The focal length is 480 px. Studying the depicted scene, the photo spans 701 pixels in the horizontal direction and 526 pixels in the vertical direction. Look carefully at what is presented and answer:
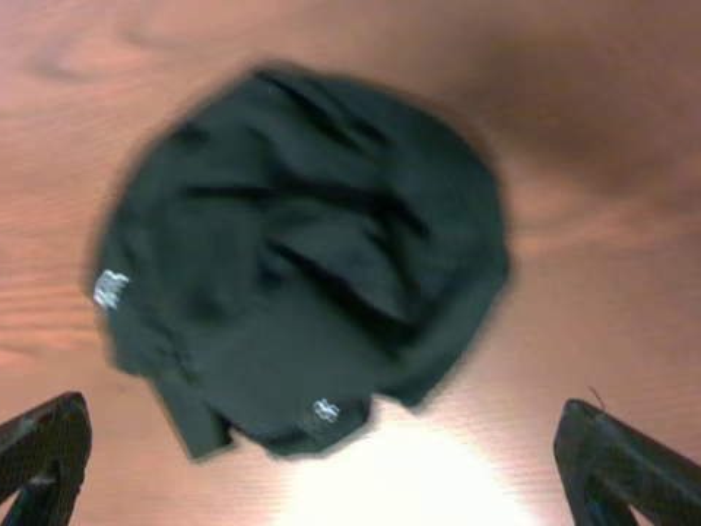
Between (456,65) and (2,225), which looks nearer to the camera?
(456,65)

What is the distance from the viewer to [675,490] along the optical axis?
0.067 metres

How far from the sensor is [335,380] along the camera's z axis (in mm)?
272

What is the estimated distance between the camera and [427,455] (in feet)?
0.953

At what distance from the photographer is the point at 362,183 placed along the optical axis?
29.4cm

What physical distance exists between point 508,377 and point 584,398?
0.041m

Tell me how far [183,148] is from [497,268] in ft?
0.714

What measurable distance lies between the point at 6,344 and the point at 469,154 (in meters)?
0.392

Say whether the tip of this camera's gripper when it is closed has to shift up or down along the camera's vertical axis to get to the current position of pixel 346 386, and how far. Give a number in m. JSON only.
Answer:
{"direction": "down", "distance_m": 0.036}

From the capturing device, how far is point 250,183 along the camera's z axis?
0.297 m

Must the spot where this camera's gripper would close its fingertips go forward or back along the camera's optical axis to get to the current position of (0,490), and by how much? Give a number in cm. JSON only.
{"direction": "back", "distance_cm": 2.9}

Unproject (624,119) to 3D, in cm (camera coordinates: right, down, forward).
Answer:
(15.6, -8.2, 27.7)

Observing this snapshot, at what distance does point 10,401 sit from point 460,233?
37.7cm

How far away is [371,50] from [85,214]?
252 mm

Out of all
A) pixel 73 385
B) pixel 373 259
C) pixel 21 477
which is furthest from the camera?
pixel 73 385

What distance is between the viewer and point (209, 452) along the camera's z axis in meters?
0.322

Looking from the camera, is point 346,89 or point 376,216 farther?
point 346,89

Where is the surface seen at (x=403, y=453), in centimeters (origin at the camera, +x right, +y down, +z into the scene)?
(3.3, 11.7, 29.4)

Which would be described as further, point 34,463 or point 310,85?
point 310,85

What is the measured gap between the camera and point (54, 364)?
362 millimetres

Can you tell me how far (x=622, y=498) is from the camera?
0.252ft

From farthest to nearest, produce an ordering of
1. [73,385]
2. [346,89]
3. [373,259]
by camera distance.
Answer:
[73,385] → [346,89] → [373,259]

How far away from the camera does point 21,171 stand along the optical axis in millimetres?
385

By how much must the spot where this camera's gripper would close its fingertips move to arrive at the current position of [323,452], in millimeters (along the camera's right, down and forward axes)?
(-12, 85, 205)

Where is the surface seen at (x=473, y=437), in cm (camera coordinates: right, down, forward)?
(7.3, 10.3, 28.5)

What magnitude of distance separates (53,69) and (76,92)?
36mm

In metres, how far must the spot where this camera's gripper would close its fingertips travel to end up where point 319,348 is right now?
0.176
